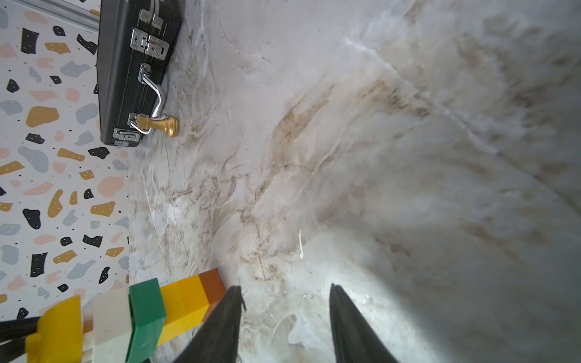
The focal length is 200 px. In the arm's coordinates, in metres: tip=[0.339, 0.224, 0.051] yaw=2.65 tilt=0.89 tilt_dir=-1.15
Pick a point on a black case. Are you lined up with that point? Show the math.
Black case: pixel (126, 96)
Going straight down, the gripper lands at: (330, 273)
Error right in the image ≈ -0.347 m
Error up in the image ≈ 0.183 m
Image right, in the arm's axes = (cos(yaw), sin(yaw)) = (cos(2.65), sin(2.65)) = (-0.882, 0.472)
Image up, in the arm's axes = (-sin(yaw), cos(yaw)) = (-0.472, -0.882)
Move = error right × image right + error up × image up = -0.347 × (-0.882, 0.472) + 0.183 × (-0.472, -0.882) = (0.220, -0.325) m
Goal = tip + move = (0.339, 0.224) + (0.220, -0.325) = (0.559, -0.101) m
Distance to move = √(0.220² + (-0.325)²) = 0.392 m
Lined up (within 0.02 m)? 0.392 ≥ 0.02, so no
